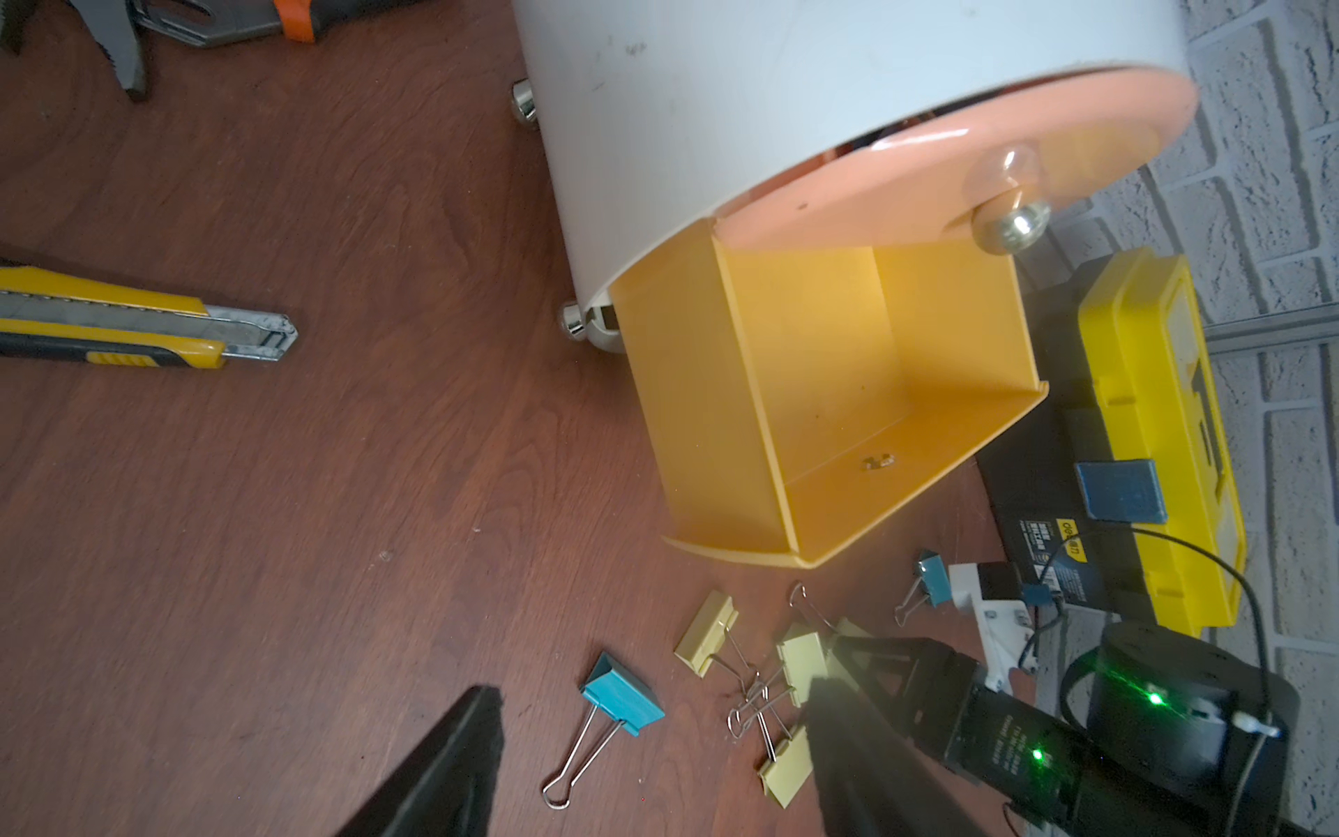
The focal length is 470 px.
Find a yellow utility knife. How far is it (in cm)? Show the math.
Location: (131, 325)
Edges: (142, 365), (149, 291)
Size in the image = sqrt((149 - 142)^2 + (365 - 291)^2) = 74 px
True size: about 2.8 cm
Distance from the camera = focal length * true size / size in the image = 470 * 2.8 / 74 = 17.8 cm
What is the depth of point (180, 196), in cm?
20.7
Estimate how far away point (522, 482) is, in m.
0.281
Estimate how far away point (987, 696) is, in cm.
31.6
